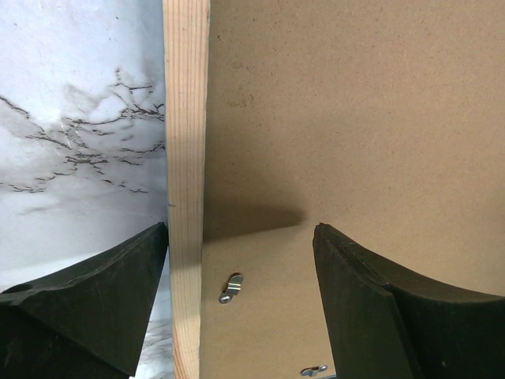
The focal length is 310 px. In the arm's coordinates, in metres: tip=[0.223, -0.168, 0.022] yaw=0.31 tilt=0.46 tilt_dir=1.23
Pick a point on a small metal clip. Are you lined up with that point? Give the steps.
Small metal clip: at (233, 284)
Going straight down, the gripper lands at: (237, 222)
Offset right in the picture ≈ -0.003 m
Offset up in the picture ≈ -0.042 m
Picture right, in the arm's axes = (cos(yaw), sin(yaw)) = (cos(0.31), sin(0.31)) = (0.952, 0.305)
Picture up, in the arm's axes = (-sin(yaw), cos(yaw)) = (-0.305, 0.952)
Move = offset right · picture right + offset up · picture up = -0.003 · (0.952, 0.305) + (-0.042) · (-0.305, 0.952) = (0.010, -0.041) m
New position = tip + move = (0.223, -0.168) + (0.010, -0.041) = (0.233, -0.209) m
Length of the move = √(0.010² + (-0.041)²) = 0.042 m
Lined up (within 0.02 m)? 0.042 ≥ 0.02, so no
